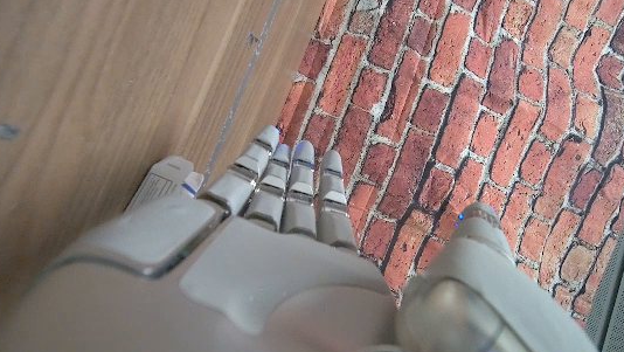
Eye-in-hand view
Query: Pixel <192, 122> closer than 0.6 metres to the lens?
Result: yes
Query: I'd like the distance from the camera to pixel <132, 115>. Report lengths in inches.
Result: I'd say 6.5 inches.
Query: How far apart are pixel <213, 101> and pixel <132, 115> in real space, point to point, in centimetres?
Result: Looks like 10.0 centimetres.
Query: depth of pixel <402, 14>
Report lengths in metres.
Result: The camera is 0.586 metres from pixel <402, 14>.
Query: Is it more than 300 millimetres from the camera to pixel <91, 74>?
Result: no
